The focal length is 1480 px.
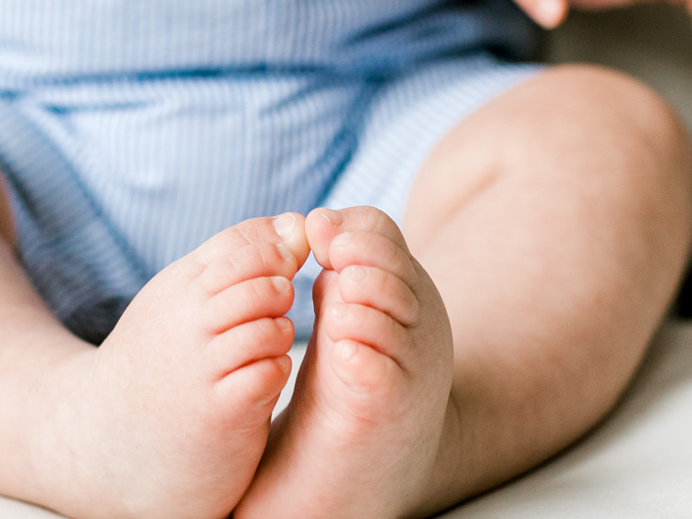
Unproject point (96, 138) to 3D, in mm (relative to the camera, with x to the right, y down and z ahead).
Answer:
(-127, -62, 743)

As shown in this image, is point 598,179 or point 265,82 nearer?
point 598,179

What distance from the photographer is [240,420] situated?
0.46 metres

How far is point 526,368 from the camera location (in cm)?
56

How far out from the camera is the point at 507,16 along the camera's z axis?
897 millimetres

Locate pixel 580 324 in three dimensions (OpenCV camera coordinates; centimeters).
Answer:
(9, 3, 59)

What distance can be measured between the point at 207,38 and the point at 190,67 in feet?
0.06

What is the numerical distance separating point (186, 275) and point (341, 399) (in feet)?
0.21

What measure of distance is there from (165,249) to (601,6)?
316 millimetres

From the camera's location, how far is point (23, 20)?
749 mm

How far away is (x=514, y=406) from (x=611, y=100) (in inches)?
7.8

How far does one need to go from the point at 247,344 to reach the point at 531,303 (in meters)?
0.17

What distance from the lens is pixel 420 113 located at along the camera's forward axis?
75 cm

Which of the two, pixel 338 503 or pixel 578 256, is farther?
pixel 578 256

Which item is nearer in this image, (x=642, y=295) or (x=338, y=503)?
(x=338, y=503)

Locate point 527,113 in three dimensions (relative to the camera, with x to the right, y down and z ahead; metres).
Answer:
(0.08, -0.07, 0.68)

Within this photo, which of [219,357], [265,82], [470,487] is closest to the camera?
[219,357]

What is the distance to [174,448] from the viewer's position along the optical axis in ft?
1.53

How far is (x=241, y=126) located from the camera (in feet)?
2.43

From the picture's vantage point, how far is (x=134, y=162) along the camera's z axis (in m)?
0.73

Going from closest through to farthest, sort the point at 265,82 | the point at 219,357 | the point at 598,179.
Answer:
the point at 219,357
the point at 598,179
the point at 265,82

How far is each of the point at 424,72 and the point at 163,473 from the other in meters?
0.38

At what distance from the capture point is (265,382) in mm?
449
